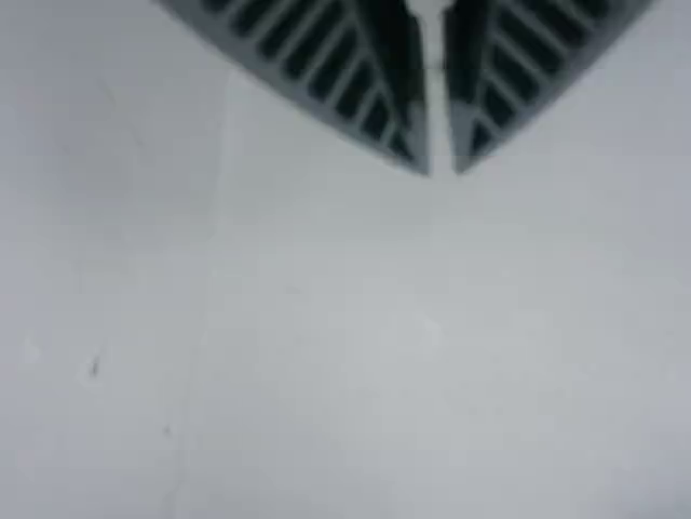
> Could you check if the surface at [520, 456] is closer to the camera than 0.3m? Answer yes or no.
Yes.
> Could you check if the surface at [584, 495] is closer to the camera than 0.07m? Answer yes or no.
No.
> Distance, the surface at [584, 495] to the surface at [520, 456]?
It comes to 2.1cm.
